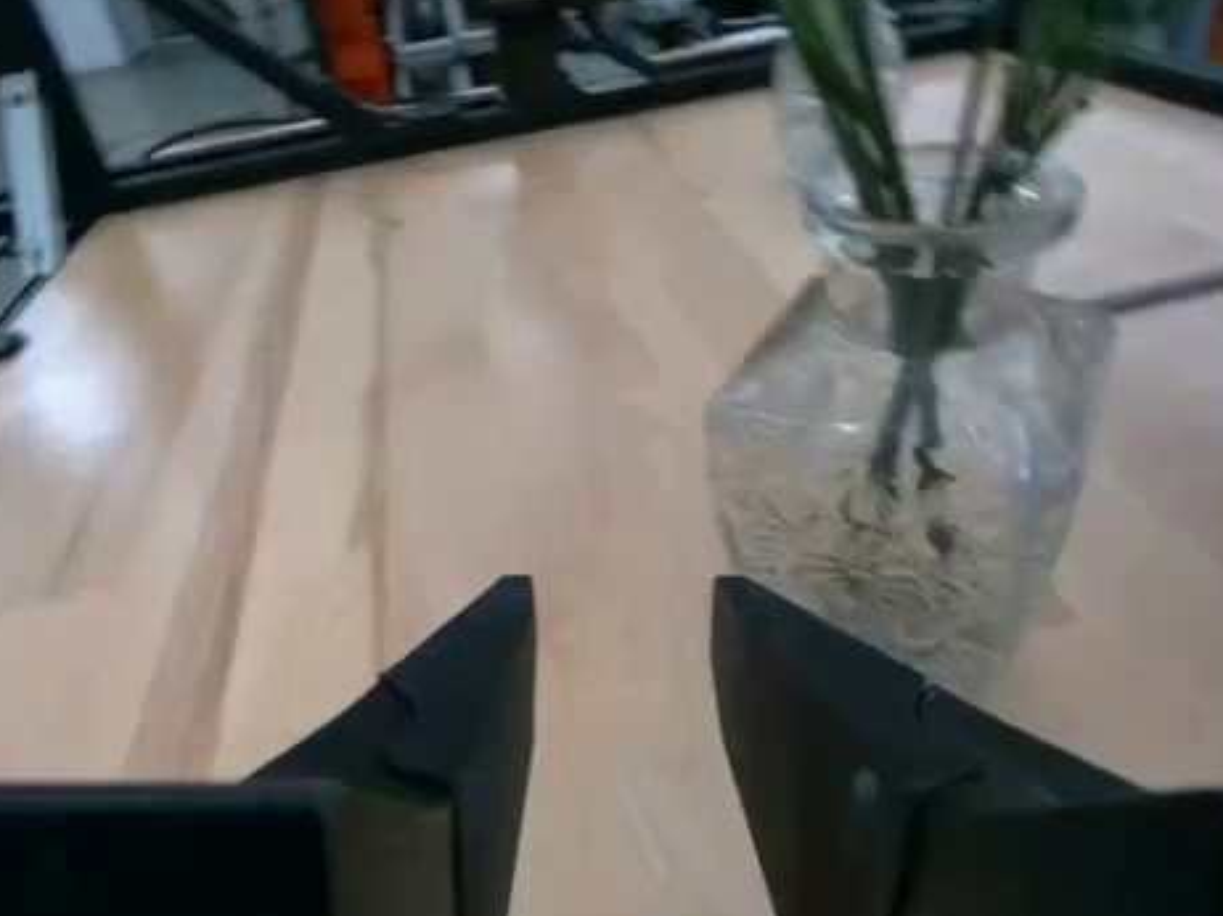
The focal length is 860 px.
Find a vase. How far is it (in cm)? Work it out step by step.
Position in the image: (898, 416)
Endpoints: (774, 325), (1083, 462)
Size in the image = √((1083 - 774)² + (462 - 325)²) = 338 px
True size ≈ 6.3 cm
Distance = focal length · true size / size in the image = 860 · 6.3 / 338 = 16.0 cm
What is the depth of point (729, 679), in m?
0.097
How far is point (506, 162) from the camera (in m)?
0.622
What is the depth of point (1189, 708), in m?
0.202
